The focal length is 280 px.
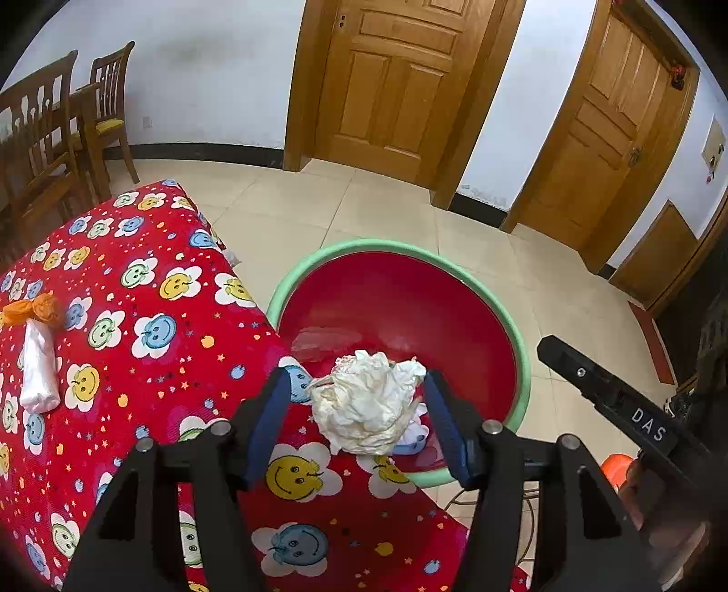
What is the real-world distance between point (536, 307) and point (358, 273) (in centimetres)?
115.9

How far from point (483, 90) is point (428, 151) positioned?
1.803ft

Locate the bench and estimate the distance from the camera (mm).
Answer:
(136, 345), 143 mm

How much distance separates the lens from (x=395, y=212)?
1365 millimetres

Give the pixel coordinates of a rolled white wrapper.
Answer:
(38, 369)

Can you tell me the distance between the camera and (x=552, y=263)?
142.5 cm

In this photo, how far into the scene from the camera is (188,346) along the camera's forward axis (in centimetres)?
15.4

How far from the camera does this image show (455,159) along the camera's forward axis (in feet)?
4.149

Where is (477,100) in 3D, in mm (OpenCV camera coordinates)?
(561, -958, 999)

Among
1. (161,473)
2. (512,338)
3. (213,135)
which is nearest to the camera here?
(161,473)

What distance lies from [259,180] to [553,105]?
5.295 ft

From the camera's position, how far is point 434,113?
1273mm

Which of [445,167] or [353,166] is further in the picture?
[353,166]

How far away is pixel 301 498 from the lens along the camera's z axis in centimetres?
11.5

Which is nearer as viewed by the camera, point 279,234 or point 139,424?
point 139,424

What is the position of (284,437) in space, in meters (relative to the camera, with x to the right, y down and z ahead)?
(-0.042, 0.074, 0.135)

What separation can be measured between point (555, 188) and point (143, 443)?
201.8 cm

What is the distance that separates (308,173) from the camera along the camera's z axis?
58.17 inches

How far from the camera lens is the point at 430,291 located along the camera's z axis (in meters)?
0.325
